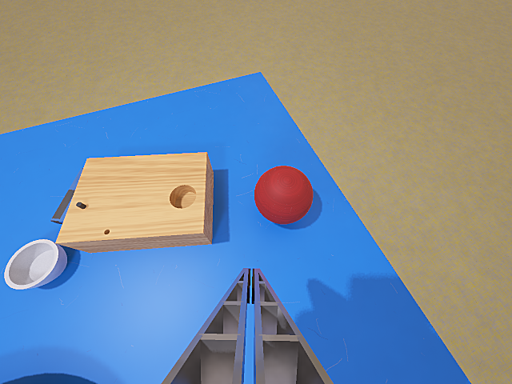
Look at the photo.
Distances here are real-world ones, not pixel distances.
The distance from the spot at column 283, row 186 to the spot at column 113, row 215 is 187 mm.
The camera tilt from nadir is 28°.
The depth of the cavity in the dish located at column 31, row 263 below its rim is 17 mm.
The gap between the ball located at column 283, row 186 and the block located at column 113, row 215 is 57 mm.
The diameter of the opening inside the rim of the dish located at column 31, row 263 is 44 mm.
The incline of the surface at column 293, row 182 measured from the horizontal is 11°.
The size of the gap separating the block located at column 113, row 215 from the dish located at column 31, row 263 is 18 mm.
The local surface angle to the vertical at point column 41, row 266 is 90°.
